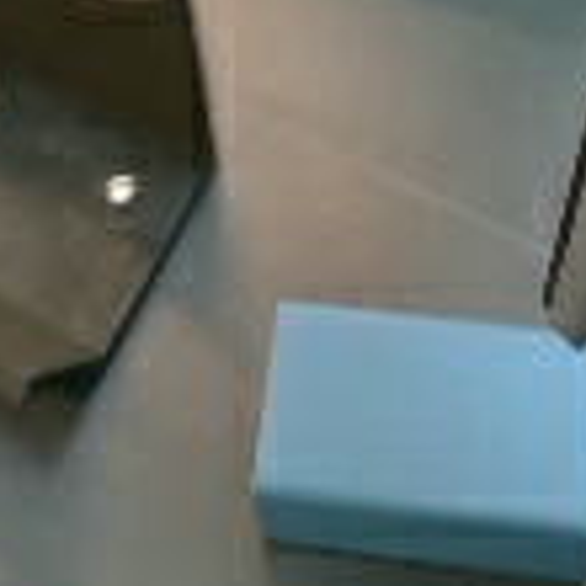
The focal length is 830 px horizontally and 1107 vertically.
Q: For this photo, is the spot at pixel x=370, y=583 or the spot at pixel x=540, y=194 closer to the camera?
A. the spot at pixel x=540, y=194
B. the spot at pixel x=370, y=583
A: B
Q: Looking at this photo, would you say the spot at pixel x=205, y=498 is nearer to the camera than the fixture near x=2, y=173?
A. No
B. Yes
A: B
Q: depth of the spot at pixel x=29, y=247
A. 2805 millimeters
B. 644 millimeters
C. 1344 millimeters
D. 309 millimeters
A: D
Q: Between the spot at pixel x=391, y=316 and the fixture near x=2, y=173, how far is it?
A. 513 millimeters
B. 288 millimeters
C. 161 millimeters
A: C
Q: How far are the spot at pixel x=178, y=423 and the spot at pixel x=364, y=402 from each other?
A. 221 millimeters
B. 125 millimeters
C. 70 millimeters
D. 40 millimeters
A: C
